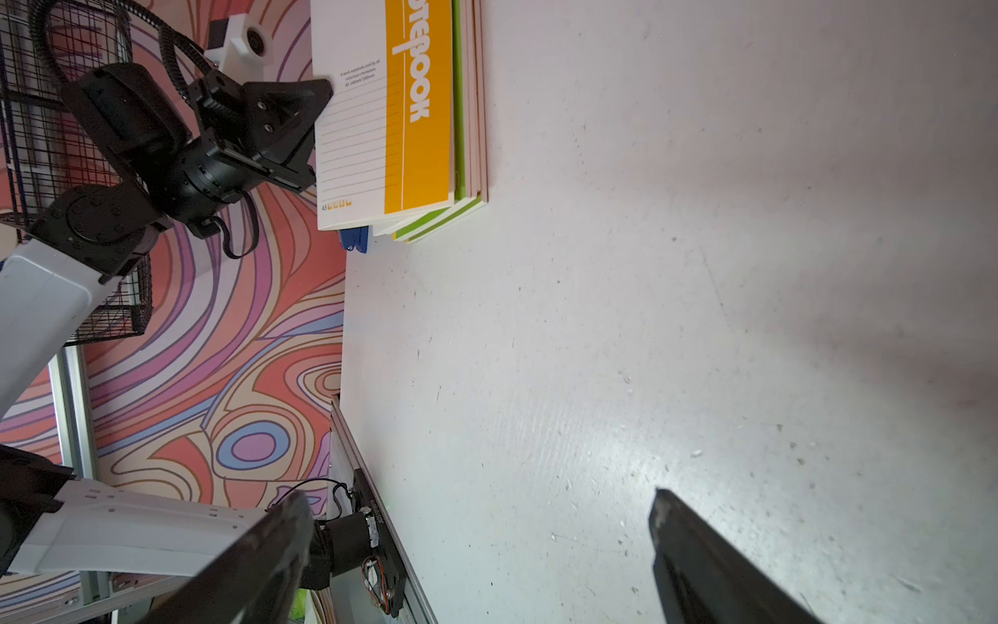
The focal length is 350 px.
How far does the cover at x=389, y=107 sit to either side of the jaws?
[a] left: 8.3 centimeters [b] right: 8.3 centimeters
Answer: a
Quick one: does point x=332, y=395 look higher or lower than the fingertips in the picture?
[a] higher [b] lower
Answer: a
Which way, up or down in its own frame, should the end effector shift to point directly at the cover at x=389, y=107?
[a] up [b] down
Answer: a
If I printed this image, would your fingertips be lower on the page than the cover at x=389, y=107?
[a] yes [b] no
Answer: a
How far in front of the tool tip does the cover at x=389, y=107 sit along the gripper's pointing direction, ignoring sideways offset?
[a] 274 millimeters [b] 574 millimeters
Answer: a
